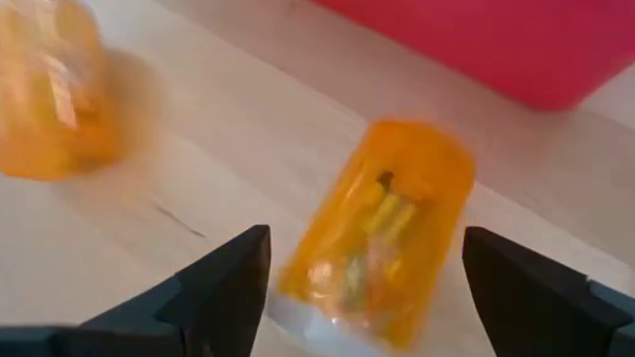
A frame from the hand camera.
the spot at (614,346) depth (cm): 5.5
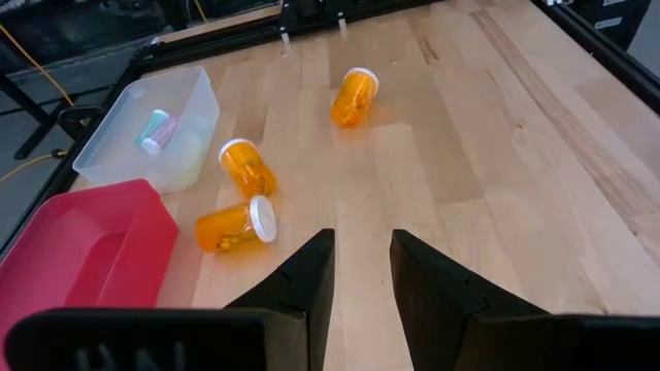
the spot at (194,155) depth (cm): 43.1
